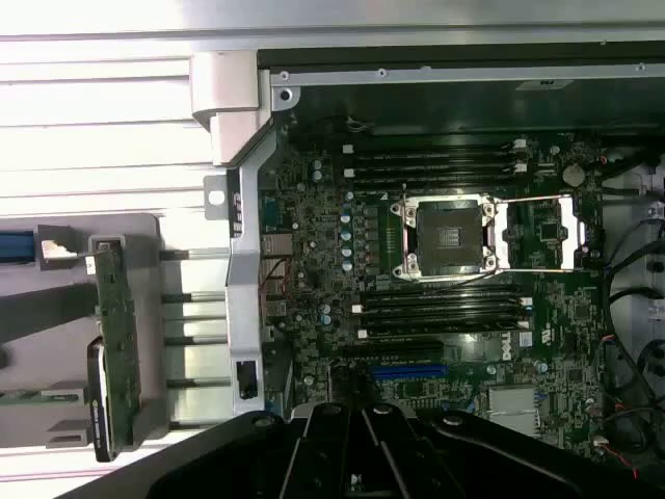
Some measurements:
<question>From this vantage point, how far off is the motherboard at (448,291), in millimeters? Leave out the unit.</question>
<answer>363</answer>
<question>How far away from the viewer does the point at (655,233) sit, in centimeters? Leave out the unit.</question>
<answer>37.3</answer>
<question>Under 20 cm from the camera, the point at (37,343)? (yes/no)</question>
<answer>no</answer>
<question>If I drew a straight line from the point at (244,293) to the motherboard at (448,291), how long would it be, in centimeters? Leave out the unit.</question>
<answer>21.4</answer>
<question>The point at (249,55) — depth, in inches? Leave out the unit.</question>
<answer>8.0</answer>
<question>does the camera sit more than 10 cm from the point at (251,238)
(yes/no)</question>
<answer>yes</answer>
